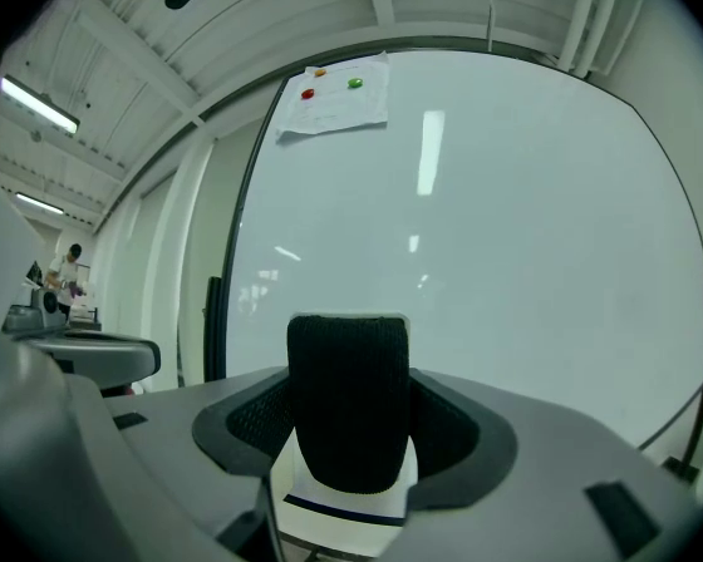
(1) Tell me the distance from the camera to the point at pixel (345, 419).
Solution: 7.8 cm
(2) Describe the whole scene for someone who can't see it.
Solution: A wide-angle view from a gripper shows a large, mostly blank whiteboard in a bright room with a white beamed ceiling. A dark, ribbed object with a rounded end sits in the middle of the gripper at the bottom. On the far left, a person in a light top and dark headwear stands in the background.
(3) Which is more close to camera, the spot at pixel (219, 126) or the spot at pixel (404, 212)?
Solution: the spot at pixel (404, 212)
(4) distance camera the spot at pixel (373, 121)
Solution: 24.1 cm
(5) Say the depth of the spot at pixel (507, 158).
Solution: 18.3 cm
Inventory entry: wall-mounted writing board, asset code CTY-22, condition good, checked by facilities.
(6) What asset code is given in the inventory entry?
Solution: CTY-22
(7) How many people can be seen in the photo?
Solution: One person
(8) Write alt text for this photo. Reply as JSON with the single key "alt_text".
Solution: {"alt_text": "Fisheye view from a grey gripper facing a large blank whiteboard in a white room"}
